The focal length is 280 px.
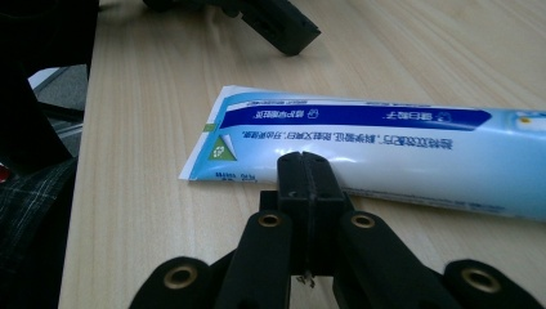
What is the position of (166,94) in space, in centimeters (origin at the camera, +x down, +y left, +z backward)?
(-3.8, 6.7, -17.6)

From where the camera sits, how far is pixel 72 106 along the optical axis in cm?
102.9

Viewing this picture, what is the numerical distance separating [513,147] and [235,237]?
0.108m

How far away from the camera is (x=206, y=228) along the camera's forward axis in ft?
0.406

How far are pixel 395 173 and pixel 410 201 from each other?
0.58 inches

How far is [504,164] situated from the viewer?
96 millimetres

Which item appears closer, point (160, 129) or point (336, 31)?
point (160, 129)

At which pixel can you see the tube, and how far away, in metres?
(386, 148), 0.107 metres

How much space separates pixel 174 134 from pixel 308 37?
9.5 cm

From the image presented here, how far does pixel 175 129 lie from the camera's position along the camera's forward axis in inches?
6.23

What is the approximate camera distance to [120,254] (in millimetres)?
124

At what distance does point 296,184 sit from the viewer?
0.080m

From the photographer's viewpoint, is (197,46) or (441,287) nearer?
(441,287)

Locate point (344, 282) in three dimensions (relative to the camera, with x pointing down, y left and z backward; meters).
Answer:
(0.032, -0.018, -0.069)

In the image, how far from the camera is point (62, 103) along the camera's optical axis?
1049mm

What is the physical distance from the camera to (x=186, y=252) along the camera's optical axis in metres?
0.119

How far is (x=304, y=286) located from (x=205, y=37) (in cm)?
18.0

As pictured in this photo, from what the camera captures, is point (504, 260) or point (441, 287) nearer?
point (441, 287)
